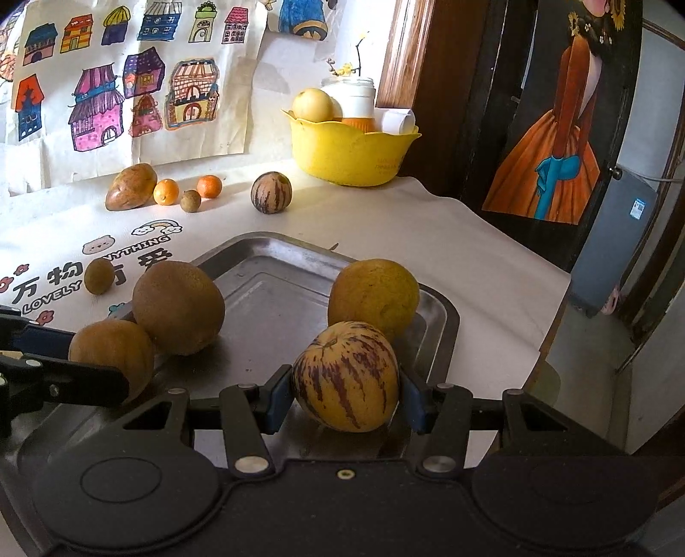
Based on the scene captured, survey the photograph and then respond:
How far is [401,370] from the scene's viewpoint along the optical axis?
13.2 cm

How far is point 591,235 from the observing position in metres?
1.266

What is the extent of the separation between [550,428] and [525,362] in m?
0.158

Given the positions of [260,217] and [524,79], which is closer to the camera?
[260,217]

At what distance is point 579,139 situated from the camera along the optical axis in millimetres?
715

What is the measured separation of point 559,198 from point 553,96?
35.7 cm

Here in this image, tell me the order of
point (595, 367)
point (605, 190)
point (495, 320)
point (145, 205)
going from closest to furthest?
point (495, 320), point (145, 205), point (605, 190), point (595, 367)

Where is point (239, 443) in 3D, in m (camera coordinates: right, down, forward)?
(-0.023, 0.032, 0.062)

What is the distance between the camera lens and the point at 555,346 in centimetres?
122.0

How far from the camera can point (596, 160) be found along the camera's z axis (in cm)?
79.5

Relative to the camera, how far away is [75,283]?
19.9 cm

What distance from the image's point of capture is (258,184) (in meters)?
0.329

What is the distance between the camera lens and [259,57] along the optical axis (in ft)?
1.218

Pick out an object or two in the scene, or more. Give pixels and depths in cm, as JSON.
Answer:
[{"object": "purple-striped melon", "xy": [345, 376], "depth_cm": 11.9}, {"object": "metal tray", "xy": [273, 274], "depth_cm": 25.4}]

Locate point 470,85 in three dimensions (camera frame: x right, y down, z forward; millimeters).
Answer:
(264, -447, 539)

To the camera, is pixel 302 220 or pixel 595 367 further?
pixel 595 367

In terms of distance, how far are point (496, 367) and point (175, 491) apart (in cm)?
20.9

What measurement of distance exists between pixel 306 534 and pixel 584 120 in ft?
3.727
